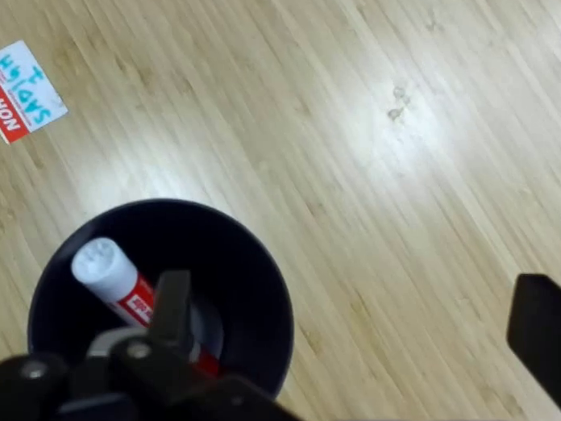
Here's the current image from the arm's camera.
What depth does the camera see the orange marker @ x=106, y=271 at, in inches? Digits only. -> 8.0
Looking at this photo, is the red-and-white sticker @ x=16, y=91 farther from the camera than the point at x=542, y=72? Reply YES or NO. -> NO.
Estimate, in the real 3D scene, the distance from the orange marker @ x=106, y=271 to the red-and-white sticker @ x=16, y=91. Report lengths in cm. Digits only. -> 16.8
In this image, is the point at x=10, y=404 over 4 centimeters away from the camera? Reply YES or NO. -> YES.
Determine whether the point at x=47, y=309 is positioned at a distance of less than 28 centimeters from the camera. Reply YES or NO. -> YES.
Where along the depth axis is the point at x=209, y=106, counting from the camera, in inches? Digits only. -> 13.3
